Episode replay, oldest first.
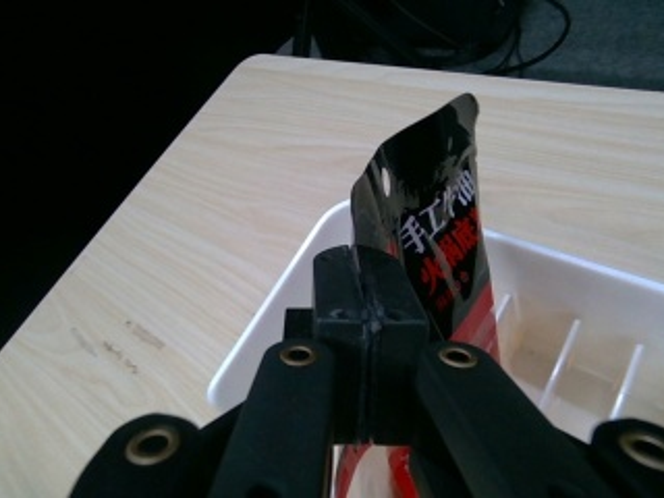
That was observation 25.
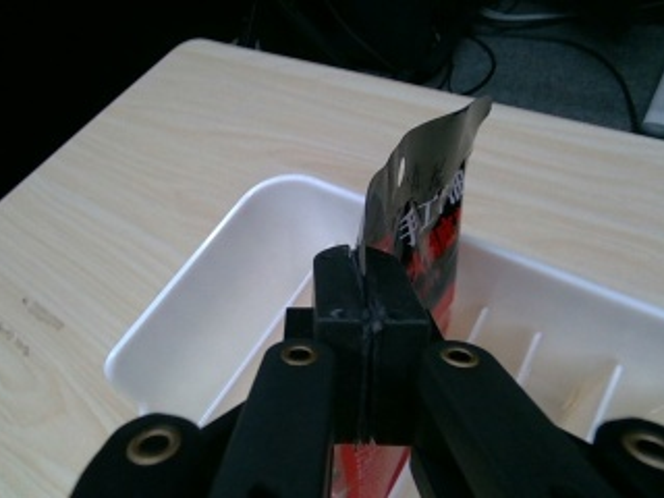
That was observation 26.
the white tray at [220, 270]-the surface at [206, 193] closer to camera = the white tray at [220, 270]
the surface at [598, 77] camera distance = 124.7 cm
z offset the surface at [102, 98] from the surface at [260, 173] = 31.1 cm
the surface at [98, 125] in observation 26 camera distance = 42.6 cm
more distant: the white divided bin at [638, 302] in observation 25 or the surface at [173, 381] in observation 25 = the surface at [173, 381] in observation 25
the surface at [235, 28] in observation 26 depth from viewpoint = 121.1 cm
